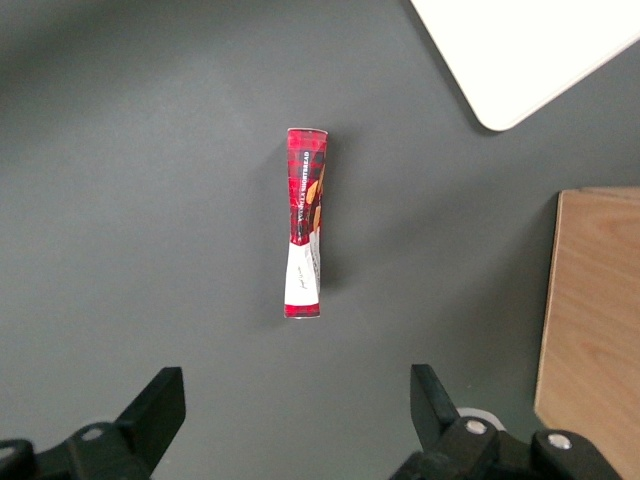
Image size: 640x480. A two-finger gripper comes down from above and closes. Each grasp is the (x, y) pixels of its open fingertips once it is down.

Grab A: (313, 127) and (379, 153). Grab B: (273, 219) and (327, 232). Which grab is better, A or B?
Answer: B

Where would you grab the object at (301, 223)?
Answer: [[281, 225], [318, 226]]

